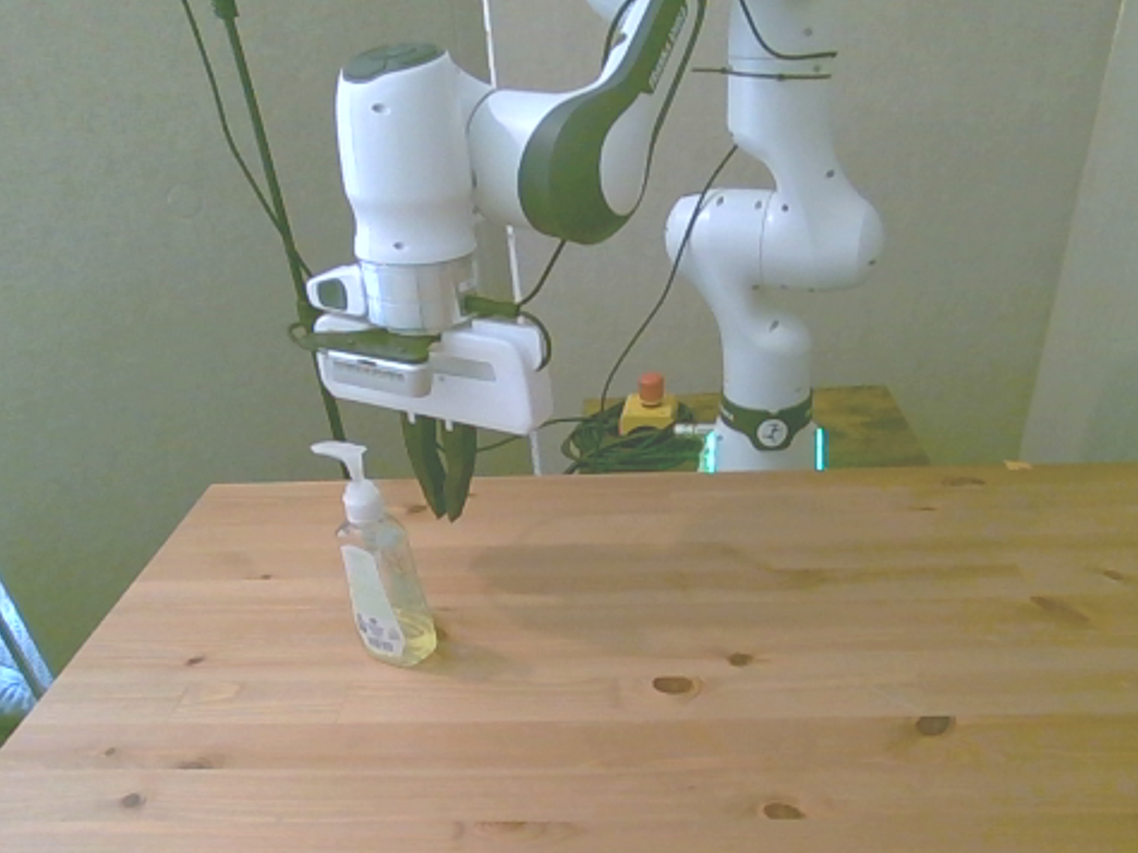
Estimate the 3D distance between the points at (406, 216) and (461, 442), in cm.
18.1
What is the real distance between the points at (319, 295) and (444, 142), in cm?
15.8
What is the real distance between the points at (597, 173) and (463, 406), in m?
0.195
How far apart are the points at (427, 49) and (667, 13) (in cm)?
18.2
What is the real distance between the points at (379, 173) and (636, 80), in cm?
19.0
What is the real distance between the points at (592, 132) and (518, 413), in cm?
19.8
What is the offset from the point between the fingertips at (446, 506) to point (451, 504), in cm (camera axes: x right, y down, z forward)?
0.8, -0.1, -2.0
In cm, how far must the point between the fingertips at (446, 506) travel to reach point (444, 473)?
4.3
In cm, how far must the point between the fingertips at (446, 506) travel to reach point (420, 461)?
4.8
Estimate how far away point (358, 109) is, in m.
0.603
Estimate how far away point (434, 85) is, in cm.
61.0
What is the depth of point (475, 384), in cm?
70.0
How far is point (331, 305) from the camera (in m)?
0.706
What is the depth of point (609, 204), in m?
0.652
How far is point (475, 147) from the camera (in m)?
0.665
